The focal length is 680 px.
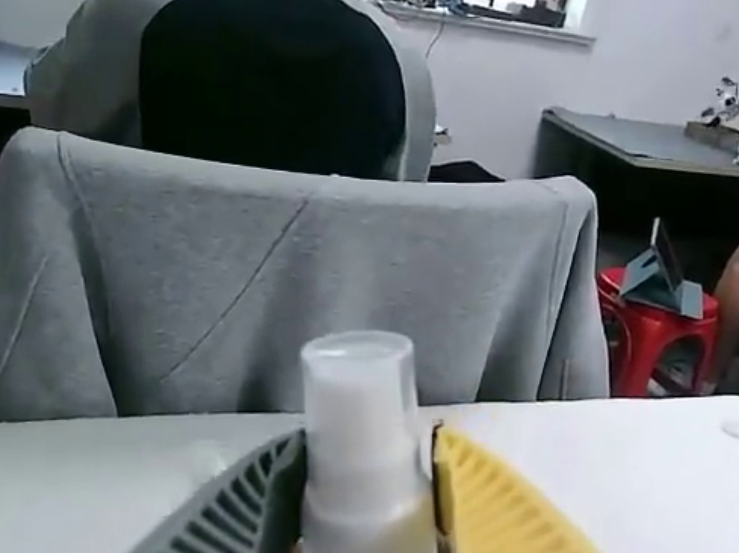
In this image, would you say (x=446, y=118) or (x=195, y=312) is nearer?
(x=195, y=312)

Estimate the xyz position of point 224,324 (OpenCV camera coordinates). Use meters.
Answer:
(-0.111, 0.037, 0.523)

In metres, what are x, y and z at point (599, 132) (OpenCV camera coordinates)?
(0.760, -0.477, 2.266)

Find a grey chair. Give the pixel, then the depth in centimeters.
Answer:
(280, 286), 51.9 centimeters

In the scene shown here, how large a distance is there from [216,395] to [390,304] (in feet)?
0.52

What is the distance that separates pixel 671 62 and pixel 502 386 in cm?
243.0

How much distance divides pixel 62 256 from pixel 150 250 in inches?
2.29

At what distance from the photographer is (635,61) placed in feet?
8.54

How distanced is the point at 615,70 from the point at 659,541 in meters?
2.45

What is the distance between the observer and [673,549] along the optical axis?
18.27 inches

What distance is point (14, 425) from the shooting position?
51.6 cm

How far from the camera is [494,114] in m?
2.57

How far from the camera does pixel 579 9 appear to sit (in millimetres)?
2501

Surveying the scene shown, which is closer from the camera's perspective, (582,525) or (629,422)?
(582,525)

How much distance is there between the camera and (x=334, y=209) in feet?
1.66

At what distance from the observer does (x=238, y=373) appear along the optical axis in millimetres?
545

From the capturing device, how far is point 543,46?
99.43 inches

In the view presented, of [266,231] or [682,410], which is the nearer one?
[266,231]
